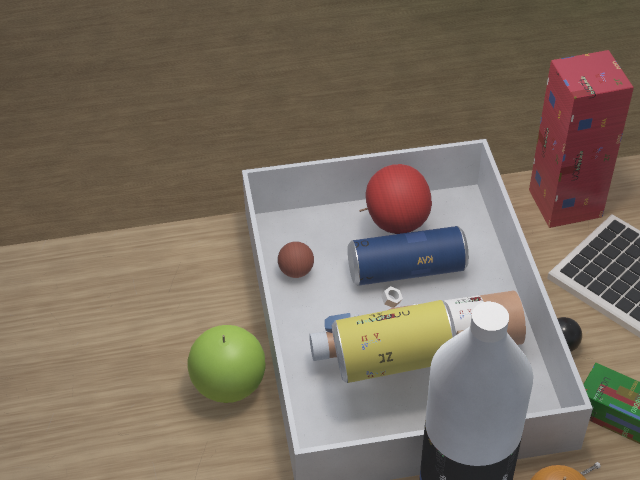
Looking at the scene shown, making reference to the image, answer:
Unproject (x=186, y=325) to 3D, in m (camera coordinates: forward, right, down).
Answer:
(1.347, -0.152, 0.097)

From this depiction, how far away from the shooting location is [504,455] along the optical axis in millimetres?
1041

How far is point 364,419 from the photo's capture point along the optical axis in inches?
49.43

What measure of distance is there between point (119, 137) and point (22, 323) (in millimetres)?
1271

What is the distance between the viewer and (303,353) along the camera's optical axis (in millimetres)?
1315

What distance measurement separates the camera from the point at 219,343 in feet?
4.05

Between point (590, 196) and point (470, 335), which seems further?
point (590, 196)

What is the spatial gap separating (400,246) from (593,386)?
0.880ft

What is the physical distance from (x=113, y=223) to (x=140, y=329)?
3.578ft

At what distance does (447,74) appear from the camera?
8.890 feet

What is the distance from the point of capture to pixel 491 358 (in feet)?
3.17

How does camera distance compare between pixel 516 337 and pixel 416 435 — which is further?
pixel 516 337

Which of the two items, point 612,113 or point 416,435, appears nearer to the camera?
point 416,435

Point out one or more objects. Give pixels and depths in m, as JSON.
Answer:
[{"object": "can", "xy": [391, 340], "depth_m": 1.197}, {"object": "bottle", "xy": [476, 402], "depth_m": 0.980}]

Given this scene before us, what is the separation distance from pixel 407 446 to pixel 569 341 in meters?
0.24

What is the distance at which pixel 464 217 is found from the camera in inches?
57.19

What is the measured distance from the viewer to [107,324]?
1.35 meters

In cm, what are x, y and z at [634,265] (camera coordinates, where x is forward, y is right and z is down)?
(137.9, 36.7, 3.0)
